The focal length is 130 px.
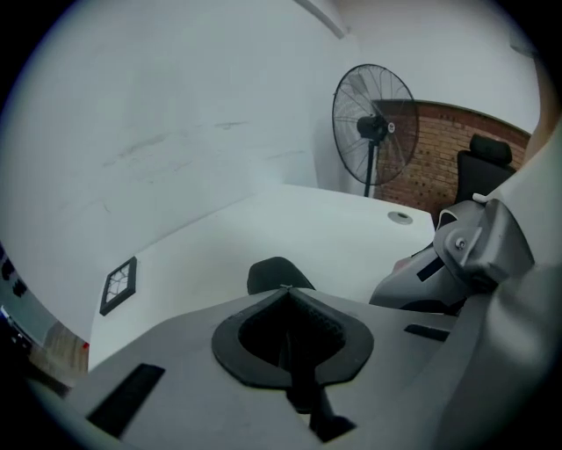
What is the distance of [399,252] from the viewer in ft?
0.629

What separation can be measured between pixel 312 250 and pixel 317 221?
100mm

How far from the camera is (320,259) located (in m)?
0.216

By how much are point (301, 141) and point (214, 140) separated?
0.460 metres

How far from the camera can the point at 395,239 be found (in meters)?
0.220

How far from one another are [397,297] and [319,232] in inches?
8.45

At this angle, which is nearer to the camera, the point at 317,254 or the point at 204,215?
the point at 317,254

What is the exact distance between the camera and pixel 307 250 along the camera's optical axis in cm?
23.9

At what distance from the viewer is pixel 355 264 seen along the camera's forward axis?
193mm

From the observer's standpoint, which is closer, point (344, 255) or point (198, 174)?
point (344, 255)

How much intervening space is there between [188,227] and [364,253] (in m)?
0.482

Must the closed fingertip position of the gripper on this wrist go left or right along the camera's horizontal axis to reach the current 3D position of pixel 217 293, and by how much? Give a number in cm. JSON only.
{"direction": "left", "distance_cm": 11.1}

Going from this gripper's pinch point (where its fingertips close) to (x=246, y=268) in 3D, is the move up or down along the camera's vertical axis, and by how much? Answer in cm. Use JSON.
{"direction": "down", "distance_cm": 2.4}

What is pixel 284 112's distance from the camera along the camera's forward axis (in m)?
0.518

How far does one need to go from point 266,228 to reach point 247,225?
0.202 ft

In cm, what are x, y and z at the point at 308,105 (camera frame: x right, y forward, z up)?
(13.9, 60.4, 67.2)

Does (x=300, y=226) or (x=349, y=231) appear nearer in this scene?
(x=349, y=231)

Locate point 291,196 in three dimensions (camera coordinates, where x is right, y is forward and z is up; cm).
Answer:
(2.6, 47.9, 10.1)

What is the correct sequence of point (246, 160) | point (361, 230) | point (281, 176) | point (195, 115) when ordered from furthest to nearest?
point (281, 176), point (246, 160), point (195, 115), point (361, 230)

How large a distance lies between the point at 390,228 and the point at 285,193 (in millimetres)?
370

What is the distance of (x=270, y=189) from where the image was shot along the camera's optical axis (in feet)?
1.907

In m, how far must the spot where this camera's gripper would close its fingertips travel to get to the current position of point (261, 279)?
0.044

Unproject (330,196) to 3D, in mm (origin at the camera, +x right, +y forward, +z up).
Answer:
(159, 436, 94)

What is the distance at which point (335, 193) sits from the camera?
1.486 ft

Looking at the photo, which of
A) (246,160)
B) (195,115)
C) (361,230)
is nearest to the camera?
(361,230)

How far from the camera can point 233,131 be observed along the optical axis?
0.403 m

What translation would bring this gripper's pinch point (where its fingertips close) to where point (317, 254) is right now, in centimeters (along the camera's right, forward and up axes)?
(5.1, 11.7, -0.1)
